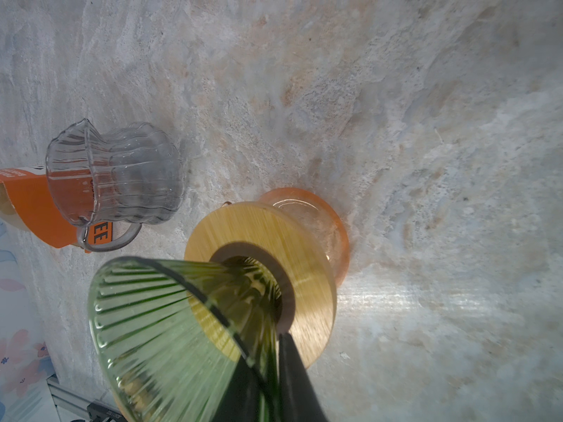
Distance of the filter box seen at (30,208) from the lens?
Answer: roughly 9.3 inches
Does the grey pitcher seen at (114,175) lie beyond 5.7 inches of the camera?
Answer: yes
Can you tell me whether point (119,378) or point (465,322) is closer to the camera?
Answer: point (119,378)
Out of point (396,197) and point (64,69), which is closer in?
Answer: point (396,197)
Compare the depth of point (546,77) and point (488,273). Which is farther?
Answer: point (488,273)
